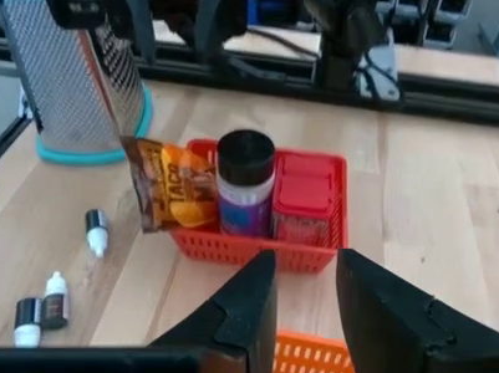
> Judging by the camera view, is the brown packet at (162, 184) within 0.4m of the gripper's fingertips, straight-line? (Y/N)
Y.
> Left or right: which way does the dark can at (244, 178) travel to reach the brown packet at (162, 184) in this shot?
Left.
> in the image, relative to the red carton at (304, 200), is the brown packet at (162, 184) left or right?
Left.
